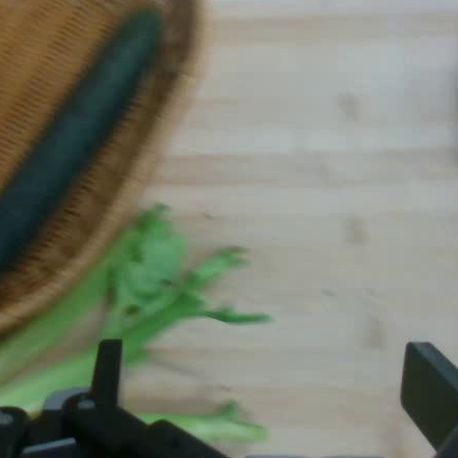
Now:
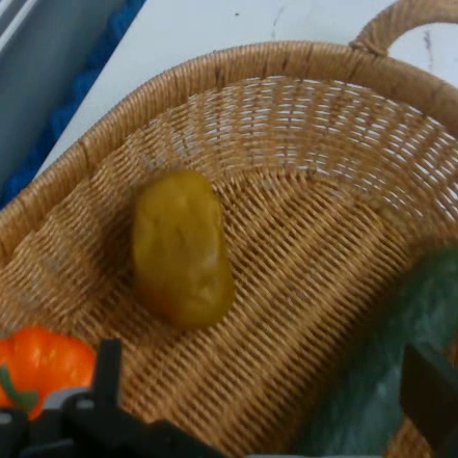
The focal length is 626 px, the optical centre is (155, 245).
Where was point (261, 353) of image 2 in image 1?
[24, 123]
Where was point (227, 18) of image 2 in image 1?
out of view
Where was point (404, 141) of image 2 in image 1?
out of view
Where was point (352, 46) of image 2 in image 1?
out of view
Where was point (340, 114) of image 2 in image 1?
out of view
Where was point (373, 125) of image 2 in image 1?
out of view
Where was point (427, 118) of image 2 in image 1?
out of view
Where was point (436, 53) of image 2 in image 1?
out of view
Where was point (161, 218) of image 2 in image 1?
out of view
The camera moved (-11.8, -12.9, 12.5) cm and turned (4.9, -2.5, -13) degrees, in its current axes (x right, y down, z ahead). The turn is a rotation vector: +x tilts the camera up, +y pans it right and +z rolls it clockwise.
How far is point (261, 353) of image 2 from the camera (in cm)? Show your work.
Match in image 1: (24, 123)
Lens distortion: small
Without the rotation = (24, 123) rotated by (-4.9, 2.5, 13) degrees = (78, 155)
Parallax in y = 155 - 353 = -198 px
Pixels from centre = 155 - 245 = -90 px
Depth = (focal length · move down - pixels from centre · move ahead) / parallax = (626 · (-12.9) - (-90) · 12.5) / (-198) = (-8075.4 - (-1125)) / (-198) = -6950.4 / (-198) = 35.1 cm
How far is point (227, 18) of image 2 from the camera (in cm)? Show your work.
Match in image 1: out of view, so can't triangulate
Depth by eye ≈ 46.4 cm
